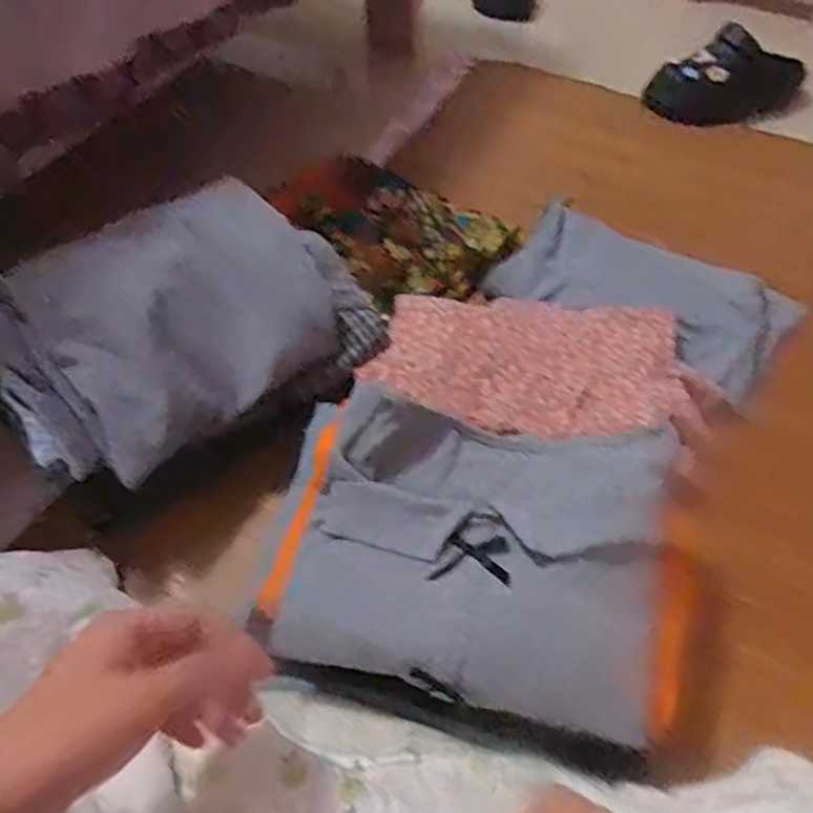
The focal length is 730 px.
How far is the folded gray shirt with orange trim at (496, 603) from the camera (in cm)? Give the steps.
Opposite edges: (282, 506), (689, 615)
Real size ≈ 29.2 cm
Size in pixels = √((689 - 282)² + (615 - 506)²) = 421 px
Distance from the camera = focal length × real size / size in pixels = 730 × 29.2 / 421 = 50.6 cm
